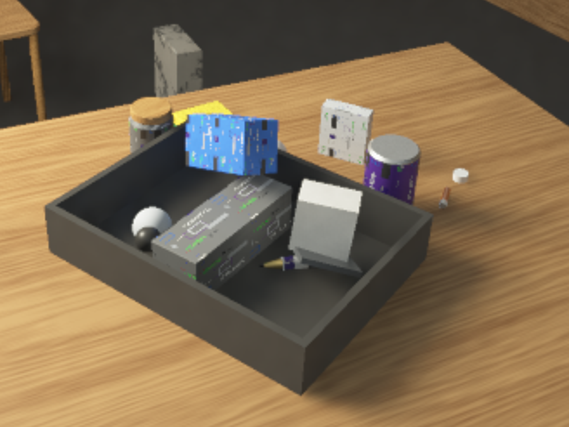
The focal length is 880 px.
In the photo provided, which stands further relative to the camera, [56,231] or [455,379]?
[56,231]

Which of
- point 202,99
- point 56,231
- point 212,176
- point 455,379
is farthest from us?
point 202,99

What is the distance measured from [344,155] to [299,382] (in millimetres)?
483

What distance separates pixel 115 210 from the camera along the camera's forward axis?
122.9 centimetres

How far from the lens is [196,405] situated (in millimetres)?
972

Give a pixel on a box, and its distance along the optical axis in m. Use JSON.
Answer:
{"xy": [346, 131], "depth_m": 1.341}

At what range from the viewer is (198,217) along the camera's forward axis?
1.122m

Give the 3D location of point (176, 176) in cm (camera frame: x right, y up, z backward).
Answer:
(-16.2, 5.6, -131.0)

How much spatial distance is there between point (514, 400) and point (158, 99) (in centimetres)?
65.6

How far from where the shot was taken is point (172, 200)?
126.2 centimetres

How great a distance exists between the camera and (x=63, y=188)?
4.189 ft

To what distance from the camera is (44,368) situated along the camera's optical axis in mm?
1002

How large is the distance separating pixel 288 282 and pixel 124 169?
0.280 meters

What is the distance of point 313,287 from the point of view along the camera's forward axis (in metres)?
1.129

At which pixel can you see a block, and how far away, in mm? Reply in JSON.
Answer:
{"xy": [325, 219], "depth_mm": 1083}

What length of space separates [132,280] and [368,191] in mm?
333

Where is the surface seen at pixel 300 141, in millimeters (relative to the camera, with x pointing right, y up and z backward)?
(27, 116, -1411)

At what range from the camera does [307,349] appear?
0.952m
